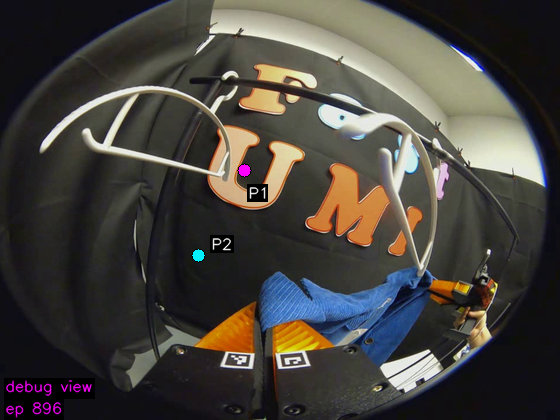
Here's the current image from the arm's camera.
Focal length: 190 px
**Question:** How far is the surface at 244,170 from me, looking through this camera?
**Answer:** About 23.7 inches.

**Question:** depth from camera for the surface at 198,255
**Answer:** About 26.4 inches.

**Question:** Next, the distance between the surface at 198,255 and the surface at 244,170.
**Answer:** About 16.4 inches.

